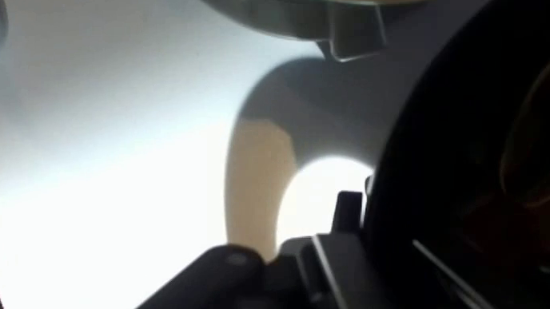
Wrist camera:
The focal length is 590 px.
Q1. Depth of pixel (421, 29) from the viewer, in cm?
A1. It's 21.3 centimetres away.

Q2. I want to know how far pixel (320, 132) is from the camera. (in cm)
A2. I'd say 22.3 centimetres.

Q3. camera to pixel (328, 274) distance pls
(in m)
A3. Estimated at 0.109 metres.

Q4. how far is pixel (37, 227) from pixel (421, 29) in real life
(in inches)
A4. roughly 6.5 inches

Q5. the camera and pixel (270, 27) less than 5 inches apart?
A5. no

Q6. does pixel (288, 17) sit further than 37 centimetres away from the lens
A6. no

